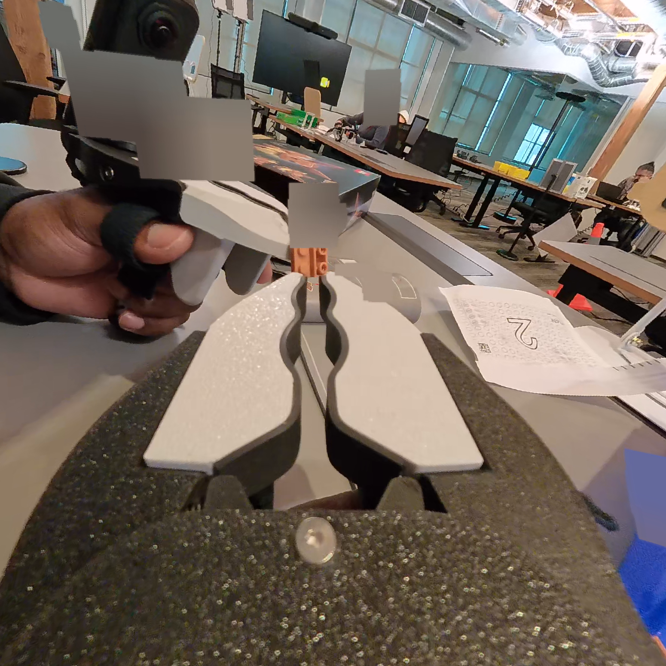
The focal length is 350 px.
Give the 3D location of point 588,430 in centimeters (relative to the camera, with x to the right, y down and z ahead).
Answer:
(20.7, 7.7, 30.2)

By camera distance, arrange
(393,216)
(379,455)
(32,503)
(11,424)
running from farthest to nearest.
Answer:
(393,216) → (11,424) → (32,503) → (379,455)

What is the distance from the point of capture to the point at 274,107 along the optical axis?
3.983m

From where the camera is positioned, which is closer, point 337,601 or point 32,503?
point 337,601

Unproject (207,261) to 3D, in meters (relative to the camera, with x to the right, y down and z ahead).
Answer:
(-0.059, -0.034, 0.158)

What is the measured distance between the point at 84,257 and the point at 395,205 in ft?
2.421

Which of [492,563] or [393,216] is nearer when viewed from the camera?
[492,563]

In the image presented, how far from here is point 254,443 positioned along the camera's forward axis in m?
0.068

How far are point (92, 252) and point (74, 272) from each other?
0.072ft

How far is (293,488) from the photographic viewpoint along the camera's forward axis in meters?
0.187

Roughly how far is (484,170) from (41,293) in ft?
16.074

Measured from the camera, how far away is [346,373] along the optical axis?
0.084m

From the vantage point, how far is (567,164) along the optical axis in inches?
134.74

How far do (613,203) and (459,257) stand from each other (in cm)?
539.7

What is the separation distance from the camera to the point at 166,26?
0.162 m

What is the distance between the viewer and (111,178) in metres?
0.142

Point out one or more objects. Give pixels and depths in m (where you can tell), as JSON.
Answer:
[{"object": "blue bin", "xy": [661, 585], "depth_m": 0.160}, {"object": "orange studded brick", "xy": [308, 259]}, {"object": "dark box", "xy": [317, 175]}, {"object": "printed sheet", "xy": [527, 340], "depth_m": 0.385}]

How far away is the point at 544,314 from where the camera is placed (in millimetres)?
414
